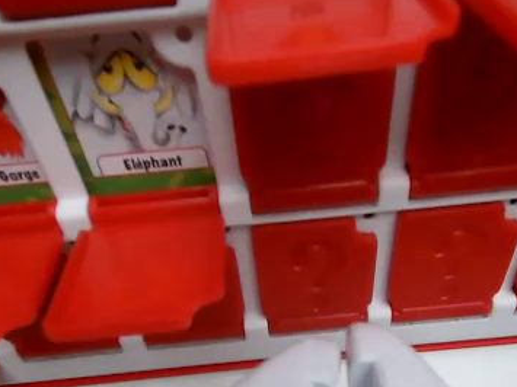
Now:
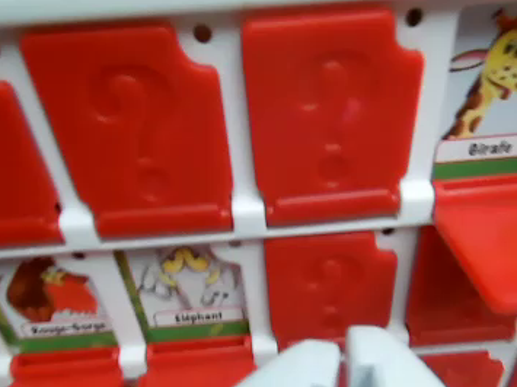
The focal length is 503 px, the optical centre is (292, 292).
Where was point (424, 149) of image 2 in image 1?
out of view
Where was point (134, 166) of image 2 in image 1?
out of view
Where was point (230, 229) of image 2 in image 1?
out of view
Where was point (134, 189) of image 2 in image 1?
out of view
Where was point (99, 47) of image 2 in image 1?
out of view
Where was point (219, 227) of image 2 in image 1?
out of view
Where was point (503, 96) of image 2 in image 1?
out of view
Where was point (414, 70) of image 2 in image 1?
out of view
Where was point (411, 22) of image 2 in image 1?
out of view
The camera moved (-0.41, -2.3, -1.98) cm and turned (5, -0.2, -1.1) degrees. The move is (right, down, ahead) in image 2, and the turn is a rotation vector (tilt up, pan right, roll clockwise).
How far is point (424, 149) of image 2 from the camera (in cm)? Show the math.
Match in image 1: out of view, so can't triangulate
Estimated depth ≈ 8.9 cm
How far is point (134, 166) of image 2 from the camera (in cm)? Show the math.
Match in image 1: out of view, so can't triangulate
Estimated depth ≈ 8.4 cm
